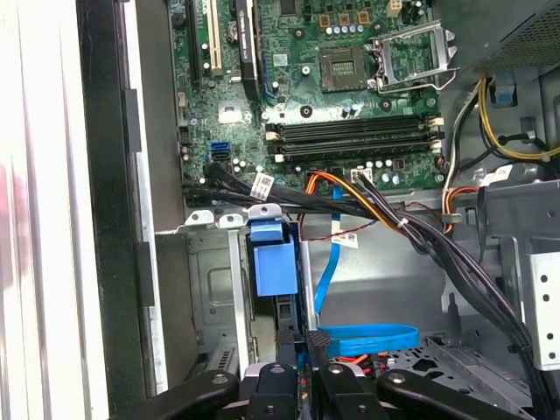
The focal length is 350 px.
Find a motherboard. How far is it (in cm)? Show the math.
Location: (289, 95)
Endpoints: (177, 95), (437, 95)
Apparent size = 437 − 177 = 260 px
Actual size ≈ 24.4 cm
Distance = focal length × actual size ÷ apparent size = 350 × 24.4 ÷ 260 = 32.8 cm
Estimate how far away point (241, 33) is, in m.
0.26
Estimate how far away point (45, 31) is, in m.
0.34
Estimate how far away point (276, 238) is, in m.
0.18
